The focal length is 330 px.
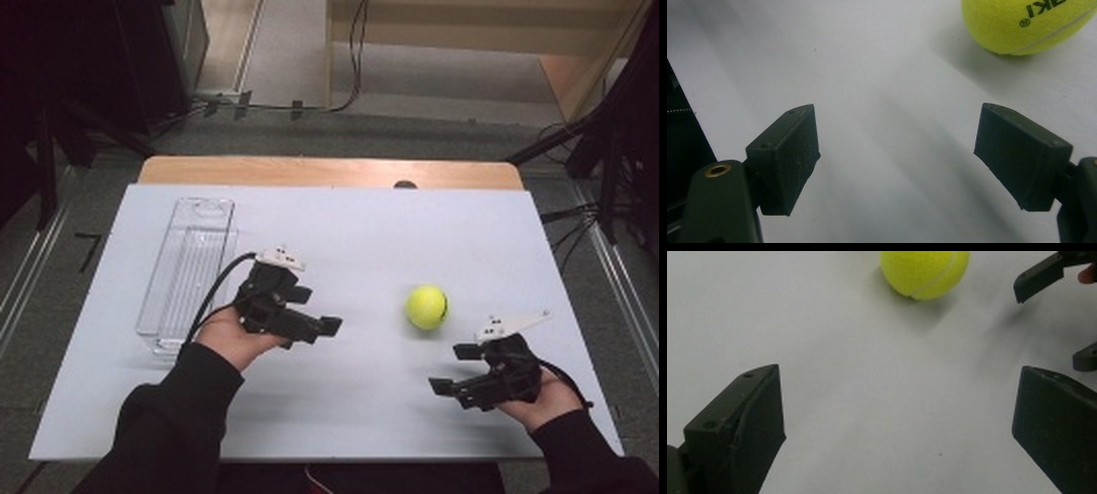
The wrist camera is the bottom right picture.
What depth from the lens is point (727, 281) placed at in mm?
220

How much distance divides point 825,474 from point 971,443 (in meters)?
0.10

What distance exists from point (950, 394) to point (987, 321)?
89mm

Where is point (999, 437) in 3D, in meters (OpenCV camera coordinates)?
(0.084, 0.048, 0.237)

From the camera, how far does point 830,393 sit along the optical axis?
0.683 feet

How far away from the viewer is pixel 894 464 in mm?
201

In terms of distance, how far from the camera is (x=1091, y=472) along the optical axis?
76 mm

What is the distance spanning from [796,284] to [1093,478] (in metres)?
0.22

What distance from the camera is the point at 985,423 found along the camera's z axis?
0.24 metres

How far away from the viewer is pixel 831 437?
195 millimetres

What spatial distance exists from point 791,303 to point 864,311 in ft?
0.18

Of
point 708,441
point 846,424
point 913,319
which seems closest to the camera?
point 708,441

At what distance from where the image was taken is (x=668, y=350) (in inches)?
7.31

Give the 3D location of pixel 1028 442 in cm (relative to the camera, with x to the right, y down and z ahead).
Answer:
(4.4, 2.1, 9.8)

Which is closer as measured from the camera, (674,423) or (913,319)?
(674,423)

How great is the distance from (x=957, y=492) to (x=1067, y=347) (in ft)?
0.63

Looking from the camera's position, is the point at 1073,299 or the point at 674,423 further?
the point at 1073,299

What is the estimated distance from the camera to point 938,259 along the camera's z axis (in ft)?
0.73

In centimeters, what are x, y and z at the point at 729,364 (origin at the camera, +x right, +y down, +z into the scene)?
(-9.4, -0.5, 19.4)

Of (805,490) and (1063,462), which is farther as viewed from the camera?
(805,490)

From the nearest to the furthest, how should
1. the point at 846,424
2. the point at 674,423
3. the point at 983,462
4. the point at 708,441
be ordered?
the point at 708,441, the point at 674,423, the point at 846,424, the point at 983,462

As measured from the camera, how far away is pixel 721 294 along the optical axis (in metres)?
0.21

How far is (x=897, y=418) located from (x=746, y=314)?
0.403 ft
